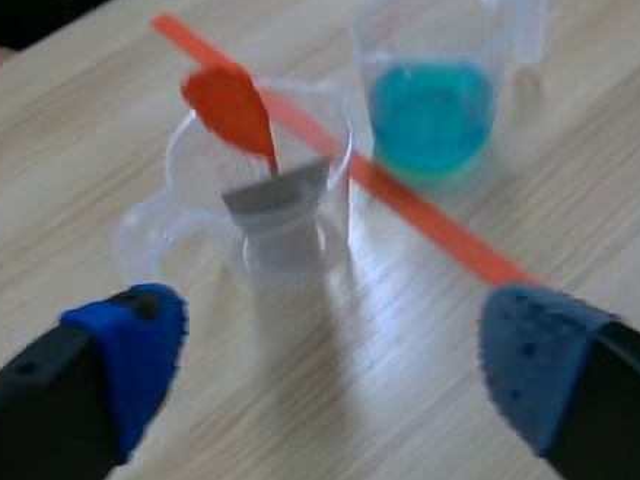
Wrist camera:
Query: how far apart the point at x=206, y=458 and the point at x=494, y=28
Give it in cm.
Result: approx. 29.0 centimetres
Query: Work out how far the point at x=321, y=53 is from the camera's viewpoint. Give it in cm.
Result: approx. 46.2 centimetres
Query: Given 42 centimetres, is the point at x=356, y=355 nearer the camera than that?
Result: yes
